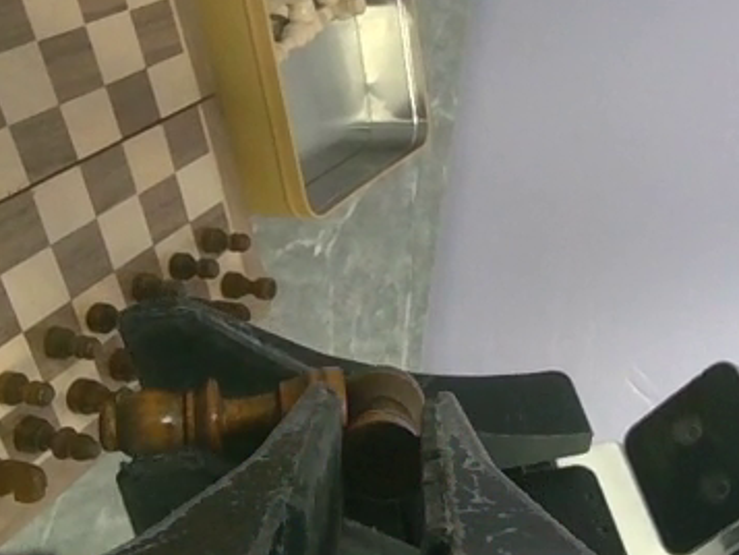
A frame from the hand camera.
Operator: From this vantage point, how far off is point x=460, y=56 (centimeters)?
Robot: About 86.4 centimeters.
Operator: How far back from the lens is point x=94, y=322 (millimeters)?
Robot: About 452 millimeters.
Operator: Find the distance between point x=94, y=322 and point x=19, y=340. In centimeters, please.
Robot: About 4.1 centimeters.
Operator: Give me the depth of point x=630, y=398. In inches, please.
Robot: About 31.1 inches.
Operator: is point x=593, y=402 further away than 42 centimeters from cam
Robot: Yes.
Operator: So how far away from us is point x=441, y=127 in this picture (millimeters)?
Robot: About 840 millimeters.
